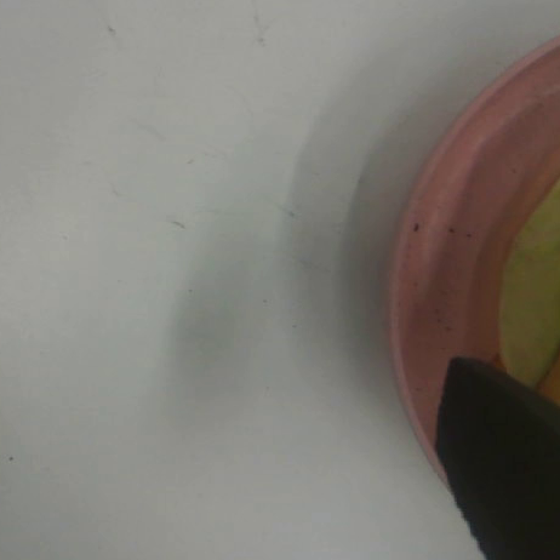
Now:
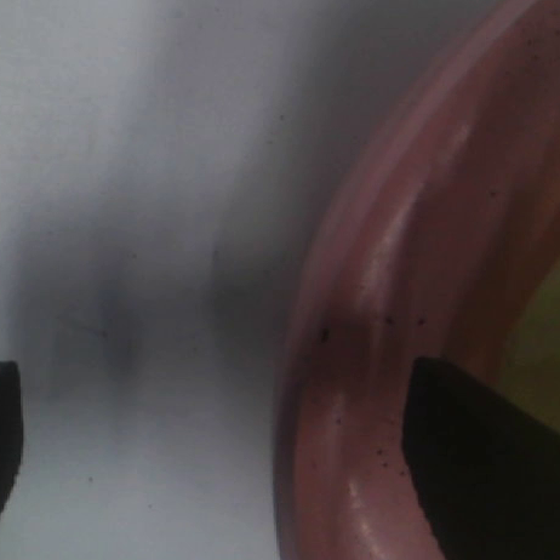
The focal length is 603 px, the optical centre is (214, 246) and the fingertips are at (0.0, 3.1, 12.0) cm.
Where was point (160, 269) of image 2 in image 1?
[329, 181]
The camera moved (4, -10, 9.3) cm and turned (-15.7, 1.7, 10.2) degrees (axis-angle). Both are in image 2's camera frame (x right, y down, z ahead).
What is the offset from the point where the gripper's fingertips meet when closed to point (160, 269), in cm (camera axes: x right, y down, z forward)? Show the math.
In image 1: (329, 181)
Lens distortion: small
With the camera's turn undone = (329, 181) rotated by (15.7, -1.7, -10.2) degrees = (289, -14)
Parallax in y = -14 - 269 = -283 px
Pixels from centre = -14 - 246 = -260 px
Depth = (focal length * move down - pixels from centre * move ahead) / parallax = (603 * (-10) - (-260) * 9.3) / (-283) = (-6030 - (-2418)) / (-283) = -3612 / (-283) = 12.8 cm
Right of the camera = (x - centre x) * depth / focal length = (160 - 214) * 12.8 / 603 = -1.1 cm
Down from the camera = (y - centre y) * depth / focal length = (269 - 246) * 12.8 / 603 = 0.5 cm
From the fingertips = (right, down, depth) - fingertips = (-1.1, 0.5, 12.8) - (0.0, 3.1, 12.0) = (-1.1, -2.6, 0.8) cm
Between the fingers? no
